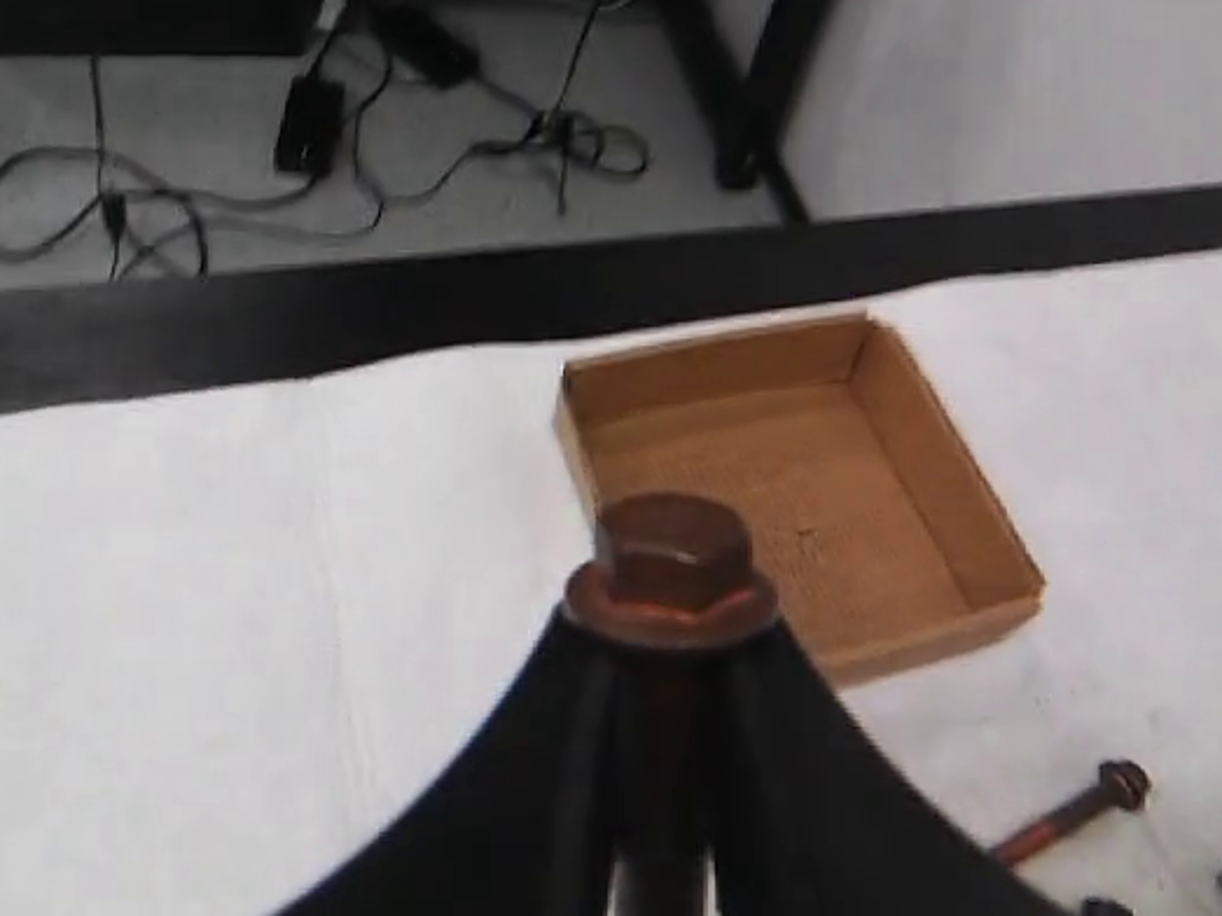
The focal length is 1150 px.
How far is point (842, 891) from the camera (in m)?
0.068
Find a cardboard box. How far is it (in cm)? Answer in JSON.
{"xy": [809, 426], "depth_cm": 54.1}
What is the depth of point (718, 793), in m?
0.106
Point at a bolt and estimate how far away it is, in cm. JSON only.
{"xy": [1120, 788], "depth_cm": 45.2}
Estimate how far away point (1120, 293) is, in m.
0.635
